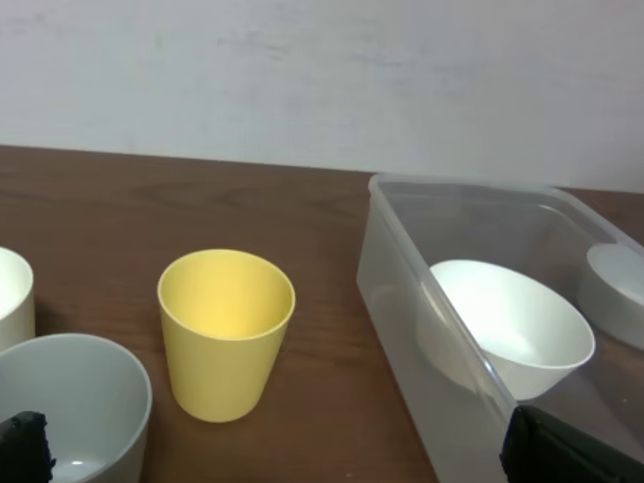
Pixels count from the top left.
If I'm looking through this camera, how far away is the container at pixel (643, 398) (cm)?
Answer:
Maybe 32.4 cm.
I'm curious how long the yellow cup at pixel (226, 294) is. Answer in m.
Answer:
It's 0.102 m long.
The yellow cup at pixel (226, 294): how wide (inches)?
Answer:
Something like 2.4 in.
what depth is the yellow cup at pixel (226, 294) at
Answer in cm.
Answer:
Somewhere near 30.2 cm.
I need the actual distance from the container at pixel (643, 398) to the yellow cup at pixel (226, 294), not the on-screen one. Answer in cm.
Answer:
They're about 29.4 cm apart.
